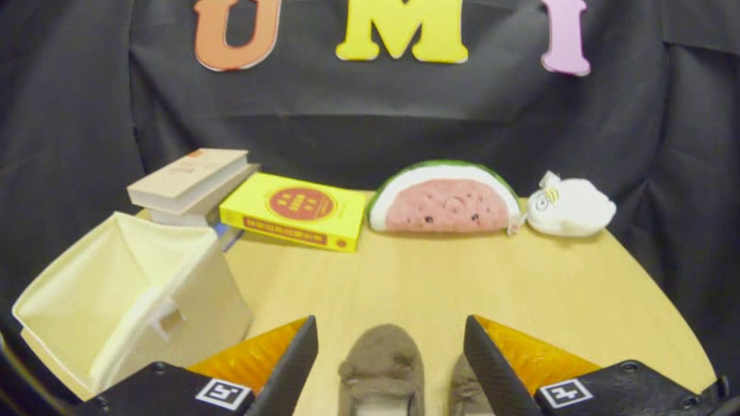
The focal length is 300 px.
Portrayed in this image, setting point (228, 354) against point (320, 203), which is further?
point (320, 203)

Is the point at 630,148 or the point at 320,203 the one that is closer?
the point at 320,203

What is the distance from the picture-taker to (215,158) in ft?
2.25

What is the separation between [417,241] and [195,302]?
41.2cm

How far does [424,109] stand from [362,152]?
0.22 m

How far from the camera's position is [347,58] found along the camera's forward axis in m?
0.73

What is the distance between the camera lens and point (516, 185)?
33.69 inches

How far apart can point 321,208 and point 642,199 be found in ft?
3.37

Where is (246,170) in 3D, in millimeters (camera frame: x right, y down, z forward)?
(-303, -100, 698)

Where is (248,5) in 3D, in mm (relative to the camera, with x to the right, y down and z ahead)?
(-400, -694, 669)

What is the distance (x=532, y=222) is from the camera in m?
0.59

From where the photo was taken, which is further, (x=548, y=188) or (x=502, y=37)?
(x=502, y=37)

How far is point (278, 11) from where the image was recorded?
678 millimetres

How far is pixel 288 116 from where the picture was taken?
82.5cm

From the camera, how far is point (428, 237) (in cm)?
58.2

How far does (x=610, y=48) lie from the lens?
1.894 feet

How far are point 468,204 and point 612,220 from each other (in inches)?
28.43
